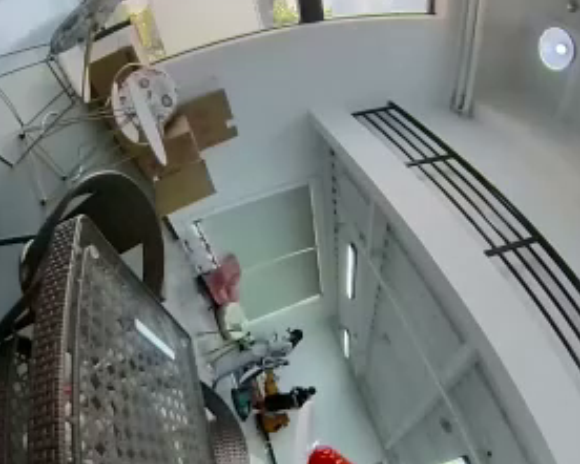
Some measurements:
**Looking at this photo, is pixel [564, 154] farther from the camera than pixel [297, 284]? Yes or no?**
no

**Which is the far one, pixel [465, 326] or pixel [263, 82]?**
pixel [263, 82]

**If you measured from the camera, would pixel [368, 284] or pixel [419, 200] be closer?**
pixel [419, 200]

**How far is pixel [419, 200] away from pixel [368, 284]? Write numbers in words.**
one hundred ninety centimetres

